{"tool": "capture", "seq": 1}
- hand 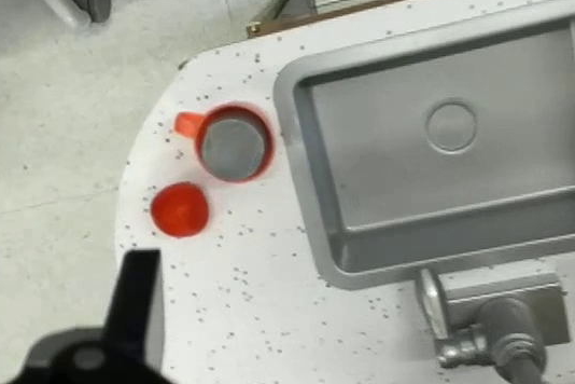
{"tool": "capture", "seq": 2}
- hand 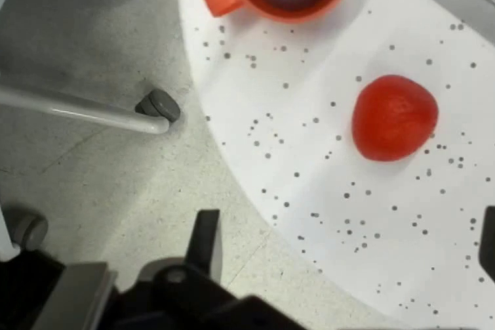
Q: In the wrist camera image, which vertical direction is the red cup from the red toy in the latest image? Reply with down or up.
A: up
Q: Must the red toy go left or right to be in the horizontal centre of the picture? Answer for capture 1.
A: right
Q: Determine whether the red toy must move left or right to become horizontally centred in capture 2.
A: left
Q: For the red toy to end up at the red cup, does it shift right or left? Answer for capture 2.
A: left
